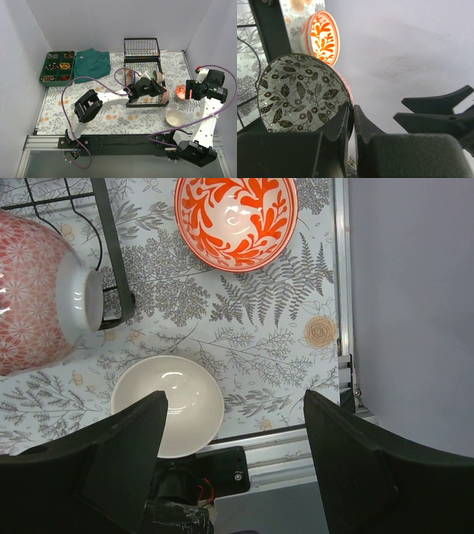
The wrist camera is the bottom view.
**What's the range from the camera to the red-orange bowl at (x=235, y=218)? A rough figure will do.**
31 centimeters

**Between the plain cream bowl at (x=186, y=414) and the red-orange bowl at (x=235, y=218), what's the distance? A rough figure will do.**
24 centimeters

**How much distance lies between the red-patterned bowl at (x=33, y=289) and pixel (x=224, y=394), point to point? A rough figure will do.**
24 centimeters

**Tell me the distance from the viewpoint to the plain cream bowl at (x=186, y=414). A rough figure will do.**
37 centimeters

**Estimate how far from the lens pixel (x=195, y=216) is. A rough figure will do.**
29 centimeters

